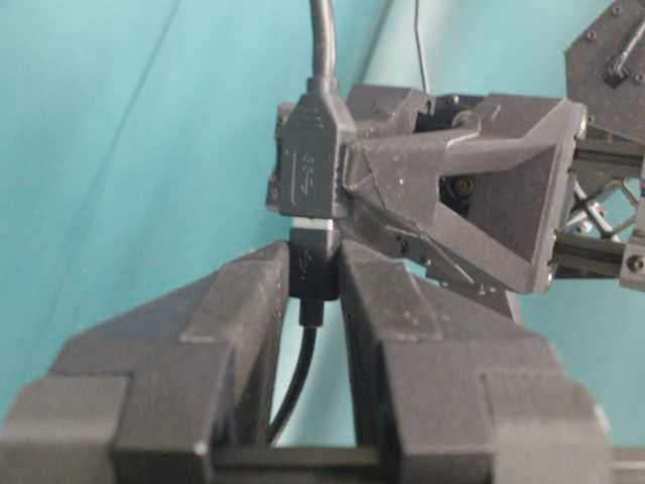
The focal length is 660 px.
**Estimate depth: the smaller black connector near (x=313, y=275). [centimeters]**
The smaller black connector near (x=313, y=275) sits about 15.2 cm away.

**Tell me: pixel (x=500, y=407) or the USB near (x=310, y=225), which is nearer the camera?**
Pretty sure it's pixel (x=500, y=407).

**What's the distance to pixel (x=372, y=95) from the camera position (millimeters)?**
Around 182 mm.

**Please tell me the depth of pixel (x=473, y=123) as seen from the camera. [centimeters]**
Pixel (x=473, y=123) sits about 16.3 cm away.

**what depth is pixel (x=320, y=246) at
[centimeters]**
It's 15.0 cm away.

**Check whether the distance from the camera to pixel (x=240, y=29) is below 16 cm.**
no

